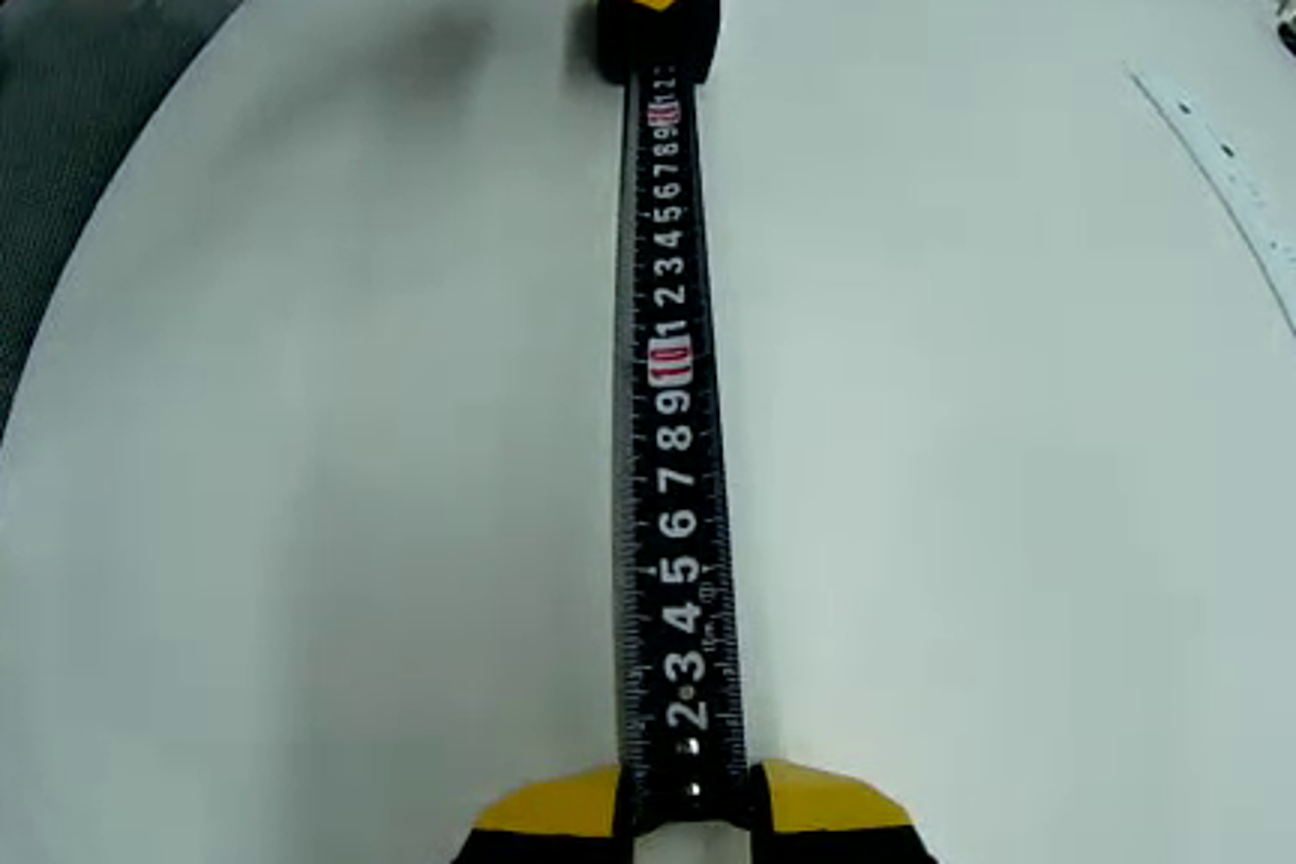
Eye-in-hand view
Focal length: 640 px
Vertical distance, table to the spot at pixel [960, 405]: 0.0 cm
